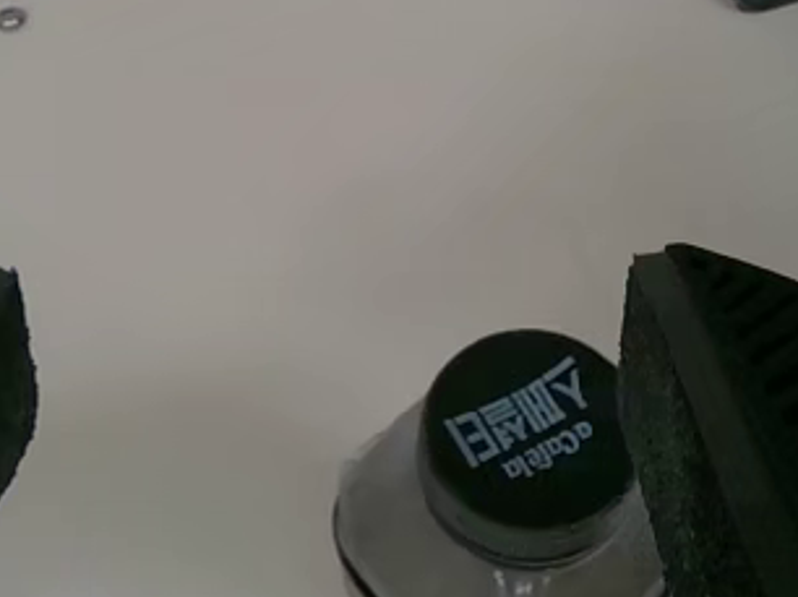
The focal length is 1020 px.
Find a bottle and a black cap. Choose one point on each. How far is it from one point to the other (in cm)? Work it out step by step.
Bottle: at (494, 543), depth ≈ 17.2 cm
Black cap: at (525, 465), depth ≈ 17.4 cm
Gap across the image ≈ 1.4 cm
Depth gap = 17.4 − 17.2 = 0.2 cm
Straight-line distance = √(gap across the image² + depth gap²) = √(1.4² + 0.2²) = 1.4 cm
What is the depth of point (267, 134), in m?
0.429
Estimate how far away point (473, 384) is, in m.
0.182
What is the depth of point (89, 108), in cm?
43.9
